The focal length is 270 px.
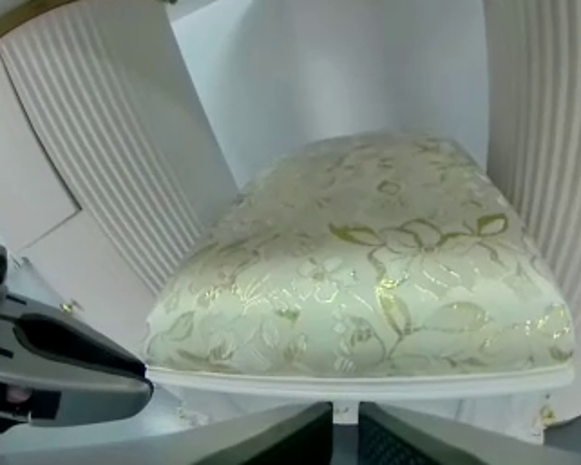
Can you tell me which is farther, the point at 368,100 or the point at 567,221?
the point at 368,100

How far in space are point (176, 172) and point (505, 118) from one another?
15.42 inches

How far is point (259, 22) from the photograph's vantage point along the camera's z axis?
0.542 meters

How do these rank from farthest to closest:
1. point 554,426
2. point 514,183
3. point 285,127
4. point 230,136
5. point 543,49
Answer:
1. point 230,136
2. point 285,127
3. point 554,426
4. point 514,183
5. point 543,49

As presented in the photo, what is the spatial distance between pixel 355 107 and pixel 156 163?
0.409 m

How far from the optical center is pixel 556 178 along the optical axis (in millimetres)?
149

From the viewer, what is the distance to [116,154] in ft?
1.046

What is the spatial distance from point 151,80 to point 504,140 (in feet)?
1.364

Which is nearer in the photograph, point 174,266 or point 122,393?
point 122,393

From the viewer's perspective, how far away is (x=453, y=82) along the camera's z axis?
1.443ft

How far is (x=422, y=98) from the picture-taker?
486 millimetres

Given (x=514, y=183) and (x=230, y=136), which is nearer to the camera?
(x=514, y=183)

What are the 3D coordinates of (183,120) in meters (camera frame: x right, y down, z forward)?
(-0.158, -0.164, 0.397)

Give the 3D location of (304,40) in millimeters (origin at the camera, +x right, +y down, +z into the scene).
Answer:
(15, -399, 526)

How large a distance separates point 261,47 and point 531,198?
609mm

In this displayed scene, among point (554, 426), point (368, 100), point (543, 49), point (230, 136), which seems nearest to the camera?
point (543, 49)

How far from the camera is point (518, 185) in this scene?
19.2 cm

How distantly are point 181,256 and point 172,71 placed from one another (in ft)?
0.873

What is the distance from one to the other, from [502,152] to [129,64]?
431mm

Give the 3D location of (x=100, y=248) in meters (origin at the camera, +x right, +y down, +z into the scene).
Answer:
(-0.248, 0.015, 0.337)

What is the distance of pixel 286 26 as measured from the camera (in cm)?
52.4

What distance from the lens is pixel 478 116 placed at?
44.7 cm

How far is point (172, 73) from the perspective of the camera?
37.7cm
